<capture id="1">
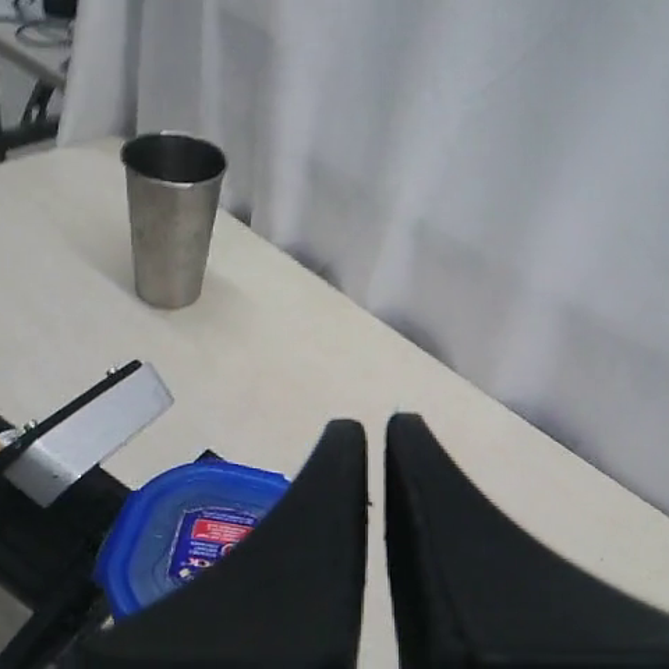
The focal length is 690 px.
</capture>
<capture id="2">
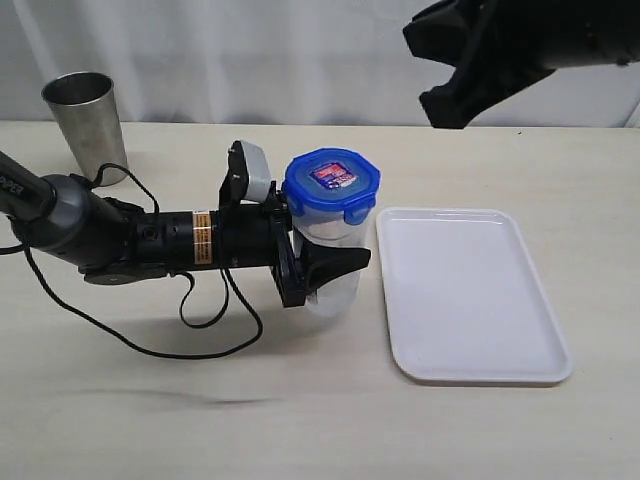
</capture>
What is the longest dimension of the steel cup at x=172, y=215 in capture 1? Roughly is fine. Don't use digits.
Seventeen centimetres.
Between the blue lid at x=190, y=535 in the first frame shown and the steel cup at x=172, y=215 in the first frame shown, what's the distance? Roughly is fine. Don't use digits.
Thirty-nine centimetres.
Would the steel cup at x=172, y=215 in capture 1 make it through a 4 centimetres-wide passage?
No.
